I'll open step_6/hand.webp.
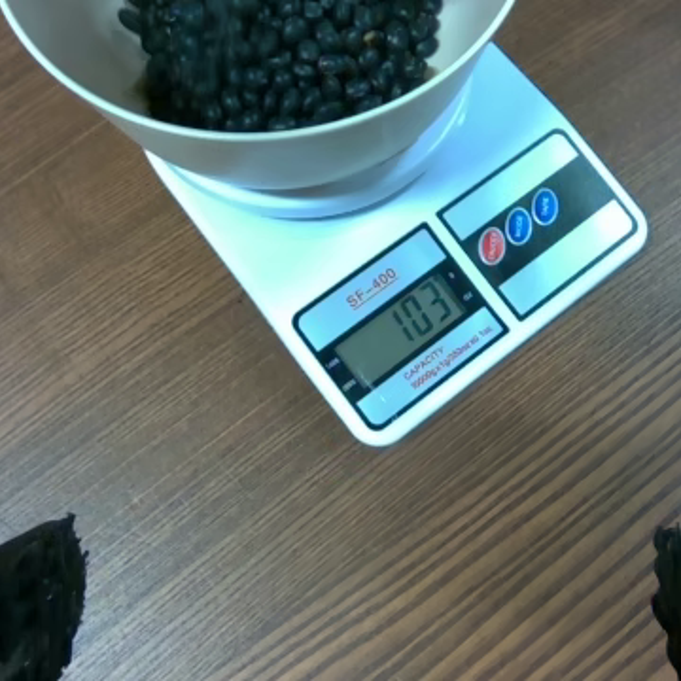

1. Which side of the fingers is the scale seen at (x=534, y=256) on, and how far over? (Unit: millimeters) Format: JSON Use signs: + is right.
{"right_mm": 62}
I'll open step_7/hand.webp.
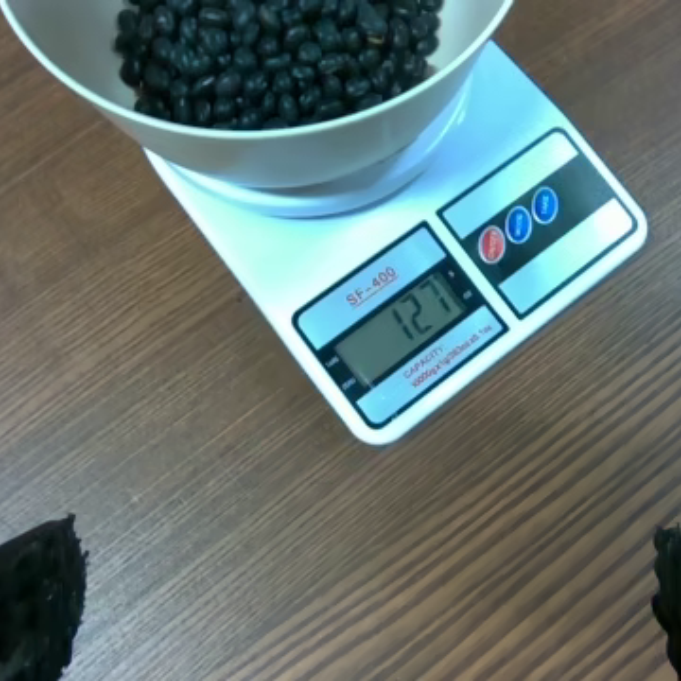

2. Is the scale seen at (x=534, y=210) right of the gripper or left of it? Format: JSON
{"value": "right"}
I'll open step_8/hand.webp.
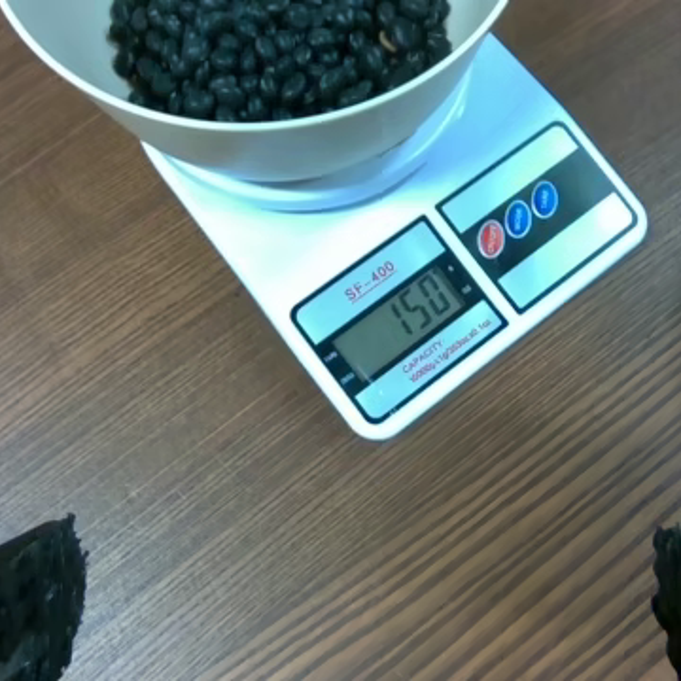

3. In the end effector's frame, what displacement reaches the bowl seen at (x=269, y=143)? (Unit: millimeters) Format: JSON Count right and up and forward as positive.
{"right_mm": -32, "up_mm": 47, "forward_mm": 110}
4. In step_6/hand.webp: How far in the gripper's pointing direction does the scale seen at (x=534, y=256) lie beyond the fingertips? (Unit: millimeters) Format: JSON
{"value_mm": 170}
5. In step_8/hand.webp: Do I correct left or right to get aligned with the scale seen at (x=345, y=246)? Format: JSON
{"value": "left"}
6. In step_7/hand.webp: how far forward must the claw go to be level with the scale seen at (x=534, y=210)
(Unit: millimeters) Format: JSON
{"value_mm": 180}
